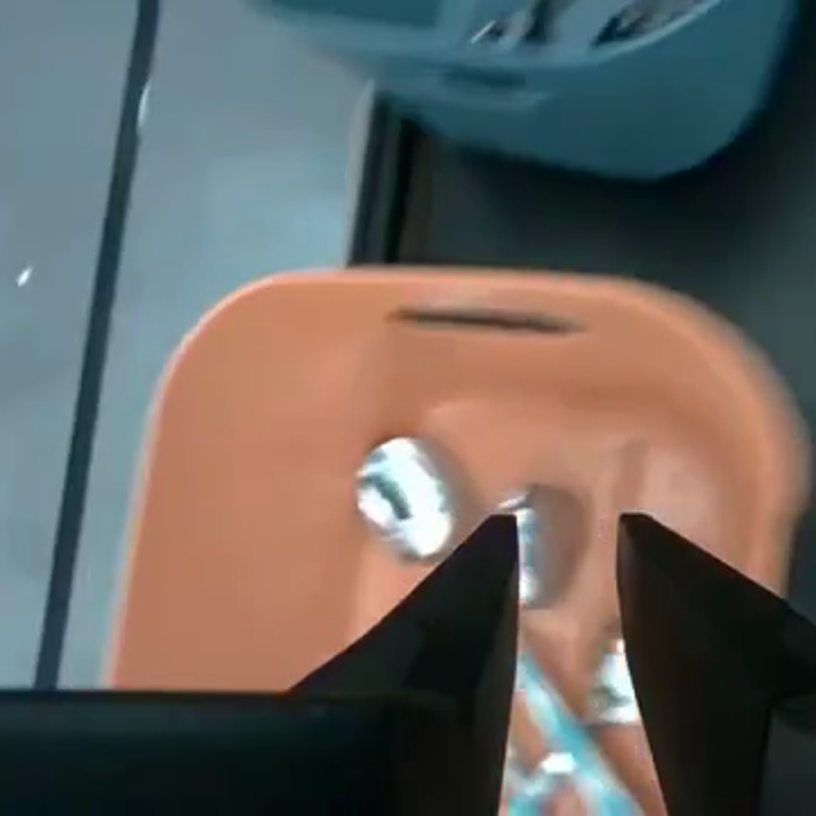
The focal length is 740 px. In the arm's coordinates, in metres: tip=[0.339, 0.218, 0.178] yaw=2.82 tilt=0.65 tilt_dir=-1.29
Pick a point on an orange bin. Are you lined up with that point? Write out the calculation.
Orange bin: at (289, 409)
Spot straight below the gripper: (721, 544)
Error right in the image ≈ -0.141 m
Error up in the image ≈ 0.049 m
Image right, in the arm's axes = (cos(yaw), sin(yaw)) = (cos(2.82), sin(2.82)) = (-0.949, 0.316)
Image up, in the arm's axes = (-sin(yaw), cos(yaw)) = (-0.316, -0.949)
Move = error right · image right + error up · image up = -0.141 · (-0.949, 0.316) + 0.049 · (-0.316, -0.949) = (0.118, -0.091) m
Target = tip + move = (0.339, 0.218) + (0.118, -0.091) = (0.457, 0.127) m
Distance to move = √(0.118² + (-0.091)²) = 0.149 m
Lined up (within 0.02 m)? 0.149 ≥ 0.02, so no
